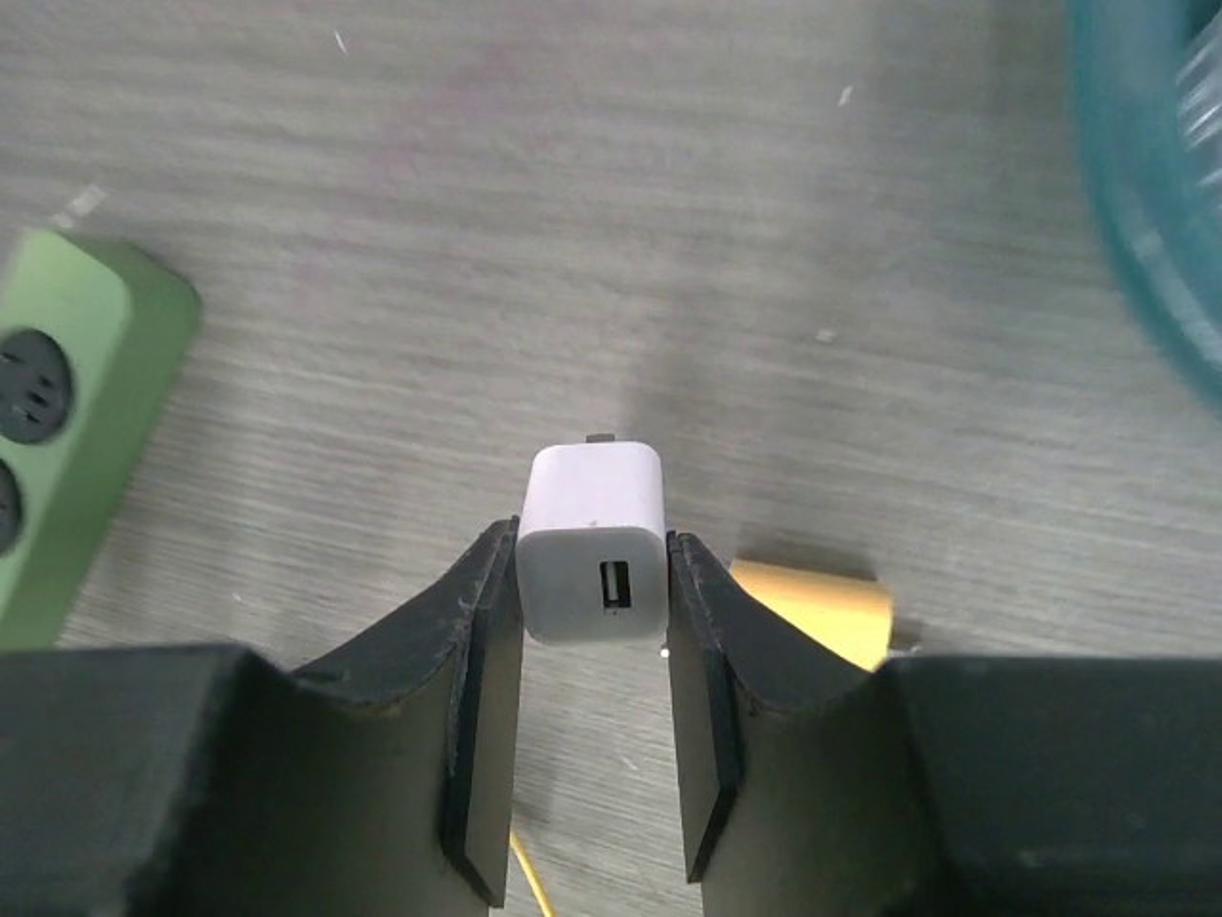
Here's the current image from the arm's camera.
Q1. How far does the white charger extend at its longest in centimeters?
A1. That's around 3.8 centimeters.

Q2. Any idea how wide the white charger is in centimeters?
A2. I'd put it at 2.4 centimeters.

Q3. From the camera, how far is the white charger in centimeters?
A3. Roughly 12.0 centimeters from the viewpoint.

